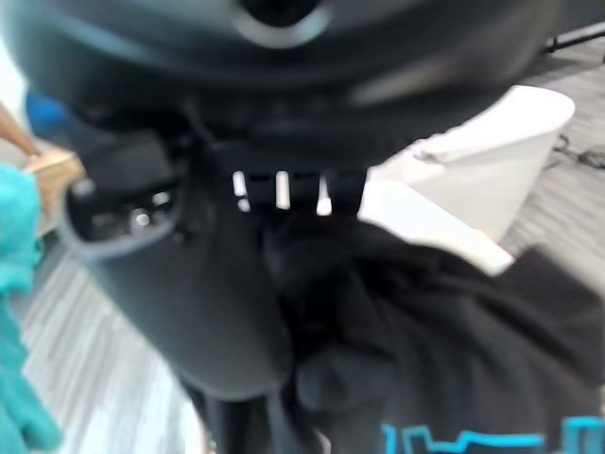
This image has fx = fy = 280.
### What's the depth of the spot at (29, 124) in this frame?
2.6 in

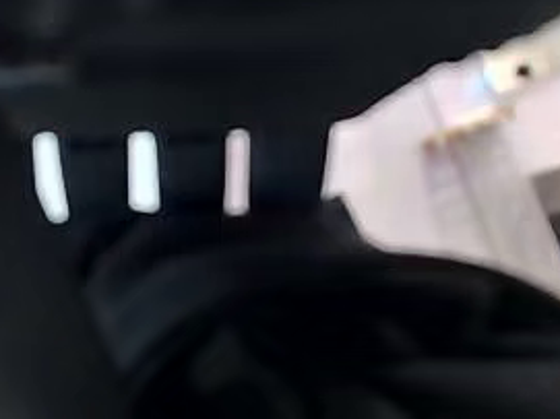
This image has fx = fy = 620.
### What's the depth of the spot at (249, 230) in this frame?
4.6 in

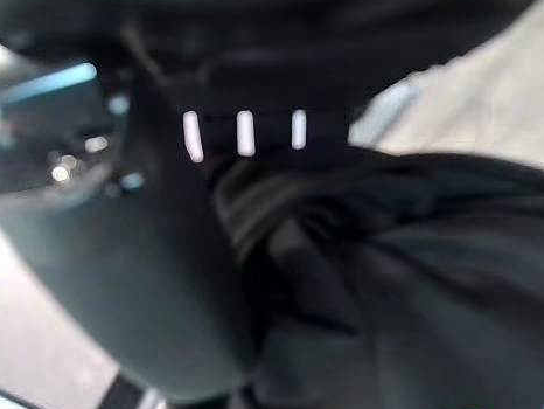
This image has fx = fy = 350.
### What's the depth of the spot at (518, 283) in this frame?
4.9 in

